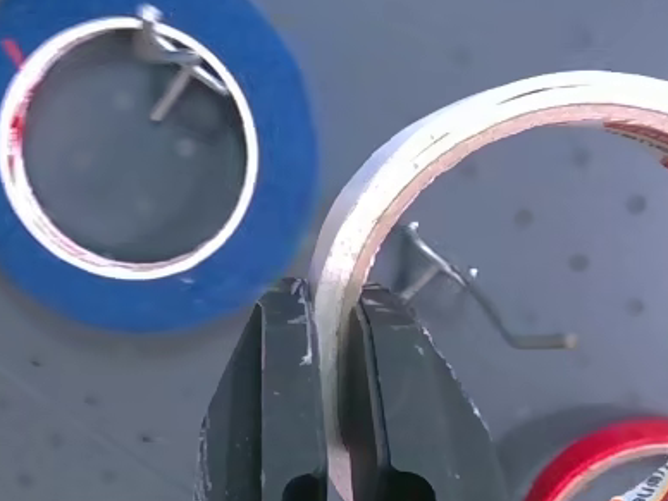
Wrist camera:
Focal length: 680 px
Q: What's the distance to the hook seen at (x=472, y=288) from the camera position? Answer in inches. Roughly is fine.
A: 9in.
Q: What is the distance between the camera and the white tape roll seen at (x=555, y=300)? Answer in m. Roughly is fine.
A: 0.23m.
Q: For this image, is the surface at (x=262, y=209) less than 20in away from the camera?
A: Yes.
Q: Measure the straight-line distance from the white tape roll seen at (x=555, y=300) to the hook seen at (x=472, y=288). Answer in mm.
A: 27mm.
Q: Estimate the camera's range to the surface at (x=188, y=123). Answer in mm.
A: 210mm.
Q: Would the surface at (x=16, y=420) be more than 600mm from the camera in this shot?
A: No.
